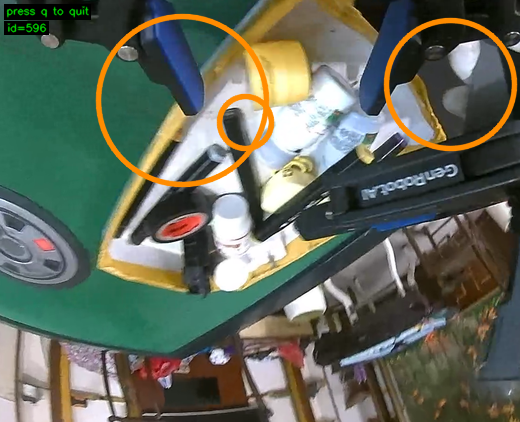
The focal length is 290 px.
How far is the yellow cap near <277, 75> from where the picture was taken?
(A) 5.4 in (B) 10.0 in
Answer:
(A) 5.4 in
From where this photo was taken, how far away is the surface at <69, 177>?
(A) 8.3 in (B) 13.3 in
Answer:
(A) 8.3 in
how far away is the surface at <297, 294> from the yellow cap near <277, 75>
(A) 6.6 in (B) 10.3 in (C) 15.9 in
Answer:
(C) 15.9 in
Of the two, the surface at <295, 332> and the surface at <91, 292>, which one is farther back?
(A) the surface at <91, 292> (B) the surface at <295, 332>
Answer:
(B) the surface at <295, 332>
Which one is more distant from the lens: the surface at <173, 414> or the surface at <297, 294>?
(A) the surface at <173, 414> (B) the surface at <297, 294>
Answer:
(A) the surface at <173, 414>
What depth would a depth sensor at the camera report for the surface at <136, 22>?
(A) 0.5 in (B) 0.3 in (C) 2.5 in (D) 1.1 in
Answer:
(C) 2.5 in
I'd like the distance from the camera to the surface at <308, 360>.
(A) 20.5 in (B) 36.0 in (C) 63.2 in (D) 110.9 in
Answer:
(D) 110.9 in
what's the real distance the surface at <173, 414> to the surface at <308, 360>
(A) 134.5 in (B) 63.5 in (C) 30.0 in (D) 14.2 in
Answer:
(B) 63.5 in
